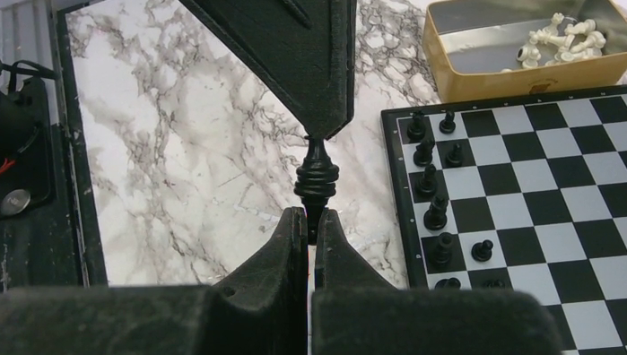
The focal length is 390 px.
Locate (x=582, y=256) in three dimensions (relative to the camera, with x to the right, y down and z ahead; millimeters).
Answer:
(214, 63, 300)

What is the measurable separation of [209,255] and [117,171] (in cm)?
15.1

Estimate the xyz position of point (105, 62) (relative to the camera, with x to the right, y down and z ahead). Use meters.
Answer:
(-0.273, -0.151, 0.515)

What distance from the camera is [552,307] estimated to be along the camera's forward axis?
0.285m

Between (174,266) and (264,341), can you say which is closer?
(264,341)

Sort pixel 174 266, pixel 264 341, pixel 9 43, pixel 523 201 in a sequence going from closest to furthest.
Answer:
pixel 264 341 < pixel 523 201 < pixel 174 266 < pixel 9 43

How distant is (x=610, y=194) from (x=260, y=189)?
314 millimetres

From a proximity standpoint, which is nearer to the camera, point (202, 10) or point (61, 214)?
point (202, 10)

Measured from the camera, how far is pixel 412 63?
44.7 cm

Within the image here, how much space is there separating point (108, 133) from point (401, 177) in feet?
1.096

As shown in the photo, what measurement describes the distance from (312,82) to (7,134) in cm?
43.7

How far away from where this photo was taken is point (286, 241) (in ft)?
0.351

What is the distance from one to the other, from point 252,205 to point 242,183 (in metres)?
0.028

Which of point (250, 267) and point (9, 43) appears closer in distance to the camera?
point (250, 267)

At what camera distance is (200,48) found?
1.657 feet

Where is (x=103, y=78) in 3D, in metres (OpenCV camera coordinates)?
(-0.266, -0.126, 0.499)

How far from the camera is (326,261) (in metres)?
0.092

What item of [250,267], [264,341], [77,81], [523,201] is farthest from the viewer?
[77,81]

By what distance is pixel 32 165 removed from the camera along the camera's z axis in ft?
1.417

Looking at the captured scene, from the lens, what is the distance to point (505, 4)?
0.430 m

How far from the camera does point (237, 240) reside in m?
0.365

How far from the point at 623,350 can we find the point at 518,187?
138 millimetres

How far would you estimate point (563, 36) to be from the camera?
0.426 m
